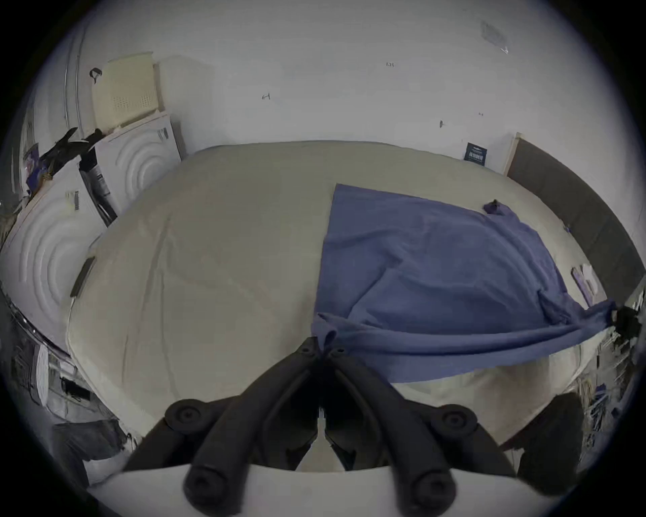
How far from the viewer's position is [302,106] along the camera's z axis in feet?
2.600

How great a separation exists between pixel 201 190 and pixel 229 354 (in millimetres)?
494

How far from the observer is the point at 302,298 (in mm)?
241

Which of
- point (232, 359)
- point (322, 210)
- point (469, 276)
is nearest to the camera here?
point (232, 359)

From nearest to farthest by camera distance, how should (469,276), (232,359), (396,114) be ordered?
(232,359), (469,276), (396,114)

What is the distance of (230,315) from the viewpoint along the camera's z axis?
22.2cm

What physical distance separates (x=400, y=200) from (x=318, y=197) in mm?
188

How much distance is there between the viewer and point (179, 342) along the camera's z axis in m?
0.189

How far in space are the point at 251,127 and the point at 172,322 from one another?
42.91 inches

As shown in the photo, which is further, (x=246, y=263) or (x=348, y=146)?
(x=348, y=146)

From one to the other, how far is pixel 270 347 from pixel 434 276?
24.8 centimetres

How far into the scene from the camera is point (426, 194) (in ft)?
1.489

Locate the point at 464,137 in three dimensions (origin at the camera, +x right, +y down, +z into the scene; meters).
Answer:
(0.856, -0.738, 0.790)

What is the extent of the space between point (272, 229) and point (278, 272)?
0.331ft

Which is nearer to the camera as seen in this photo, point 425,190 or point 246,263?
point 246,263

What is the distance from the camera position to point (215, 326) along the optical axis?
0.688 feet

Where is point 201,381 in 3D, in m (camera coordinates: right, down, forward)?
(-0.140, 0.140, 0.160)

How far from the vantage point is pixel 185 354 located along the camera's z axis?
0.179 m

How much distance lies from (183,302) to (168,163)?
3.495 ft

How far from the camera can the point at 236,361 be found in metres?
0.183

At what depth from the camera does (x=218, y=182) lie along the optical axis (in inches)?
19.58

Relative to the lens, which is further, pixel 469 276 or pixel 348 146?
pixel 348 146

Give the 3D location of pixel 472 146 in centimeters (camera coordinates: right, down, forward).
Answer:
(93.3, -70.6, 81.6)
